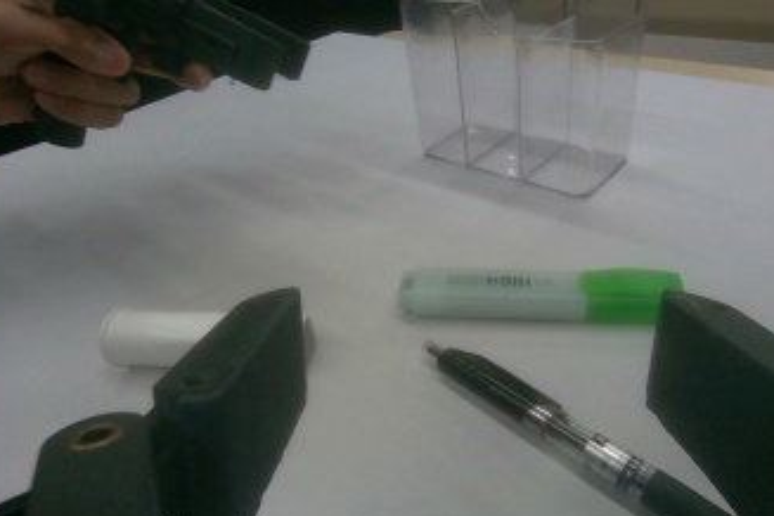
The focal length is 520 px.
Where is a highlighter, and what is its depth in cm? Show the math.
Location: (614, 294)
Opposite edges: (539, 271), (539, 318)
Size in the image = 318 − 271 = 47 px
Actual size ≈ 2.1 cm
Depth = focal length × actual size / size in the image = 520 × 2.1 / 47 = 23.2 cm
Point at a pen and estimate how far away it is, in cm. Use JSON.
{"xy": [614, 467], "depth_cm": 16.1}
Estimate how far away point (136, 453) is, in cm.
5.9
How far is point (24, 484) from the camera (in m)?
0.194
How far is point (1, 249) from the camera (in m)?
0.335
